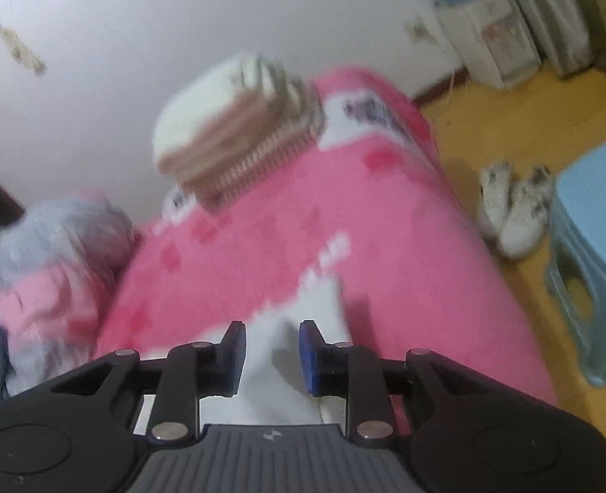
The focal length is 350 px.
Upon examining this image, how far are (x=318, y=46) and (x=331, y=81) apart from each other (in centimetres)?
73.3

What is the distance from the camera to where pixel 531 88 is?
3.221 feet

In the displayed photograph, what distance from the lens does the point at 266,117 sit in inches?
18.74

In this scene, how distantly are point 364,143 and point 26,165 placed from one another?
1.884 meters

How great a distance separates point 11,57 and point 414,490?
195.3 cm

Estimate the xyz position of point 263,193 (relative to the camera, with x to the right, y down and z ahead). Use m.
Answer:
(-0.054, -0.074, 0.484)

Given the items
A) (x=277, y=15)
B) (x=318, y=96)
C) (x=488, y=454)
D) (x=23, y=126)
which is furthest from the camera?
(x=23, y=126)

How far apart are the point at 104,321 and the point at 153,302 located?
0.188 m

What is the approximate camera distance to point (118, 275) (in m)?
0.711

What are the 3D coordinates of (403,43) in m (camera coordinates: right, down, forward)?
(0.416, -0.807, 1.198)

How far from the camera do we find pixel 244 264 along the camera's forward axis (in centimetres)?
38.6

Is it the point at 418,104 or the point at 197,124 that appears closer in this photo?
the point at 197,124

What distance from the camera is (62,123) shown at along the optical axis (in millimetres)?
1307

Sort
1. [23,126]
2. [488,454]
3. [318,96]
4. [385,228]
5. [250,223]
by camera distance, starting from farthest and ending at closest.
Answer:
1. [23,126]
2. [318,96]
3. [250,223]
4. [385,228]
5. [488,454]

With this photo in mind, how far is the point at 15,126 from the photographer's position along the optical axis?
4.186 feet

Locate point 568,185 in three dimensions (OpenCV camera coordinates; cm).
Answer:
(40.8, -9.2, 41.7)

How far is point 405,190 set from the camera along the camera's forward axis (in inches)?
12.12

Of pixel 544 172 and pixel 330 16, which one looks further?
pixel 330 16

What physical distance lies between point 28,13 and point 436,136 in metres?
1.840

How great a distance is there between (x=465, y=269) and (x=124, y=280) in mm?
669

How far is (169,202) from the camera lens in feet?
2.799

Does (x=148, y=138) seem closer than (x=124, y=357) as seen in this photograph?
No

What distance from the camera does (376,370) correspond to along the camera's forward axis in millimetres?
81
